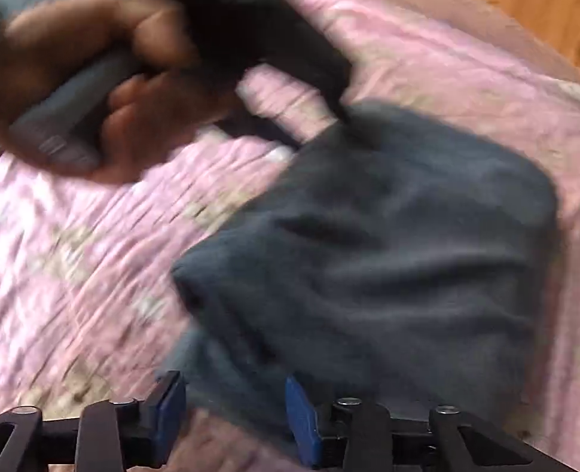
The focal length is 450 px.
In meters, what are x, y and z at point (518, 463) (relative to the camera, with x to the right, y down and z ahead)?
(0.045, 0.041, 0.068)

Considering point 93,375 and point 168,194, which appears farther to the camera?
point 168,194

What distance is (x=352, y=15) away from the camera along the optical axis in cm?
66.0

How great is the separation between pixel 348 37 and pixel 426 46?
125 mm

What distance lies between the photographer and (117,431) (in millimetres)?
75

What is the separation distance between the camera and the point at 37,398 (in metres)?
0.23

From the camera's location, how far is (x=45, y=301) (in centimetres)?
28.6

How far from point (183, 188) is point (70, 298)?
145mm

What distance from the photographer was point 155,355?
0.878 feet

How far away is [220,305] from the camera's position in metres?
0.24

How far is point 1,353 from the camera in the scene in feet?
0.82

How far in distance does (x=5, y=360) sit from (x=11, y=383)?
0.02m

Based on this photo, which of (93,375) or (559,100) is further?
(559,100)

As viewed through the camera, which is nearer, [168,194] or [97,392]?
[97,392]

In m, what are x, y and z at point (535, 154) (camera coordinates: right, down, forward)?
(0.328, -0.118, 0.523)

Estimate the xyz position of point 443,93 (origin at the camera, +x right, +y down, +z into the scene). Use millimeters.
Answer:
(227, -214, 605)

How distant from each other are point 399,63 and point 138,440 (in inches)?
27.13

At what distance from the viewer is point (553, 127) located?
57.0 cm

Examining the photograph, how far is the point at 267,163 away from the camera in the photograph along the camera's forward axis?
426 mm

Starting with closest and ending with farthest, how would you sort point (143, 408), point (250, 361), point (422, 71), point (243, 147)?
point (143, 408), point (250, 361), point (243, 147), point (422, 71)

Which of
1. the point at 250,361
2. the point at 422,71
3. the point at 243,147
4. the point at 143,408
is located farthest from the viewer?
the point at 422,71

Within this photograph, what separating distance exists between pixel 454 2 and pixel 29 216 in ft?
2.12

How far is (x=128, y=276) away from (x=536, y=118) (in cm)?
59.5
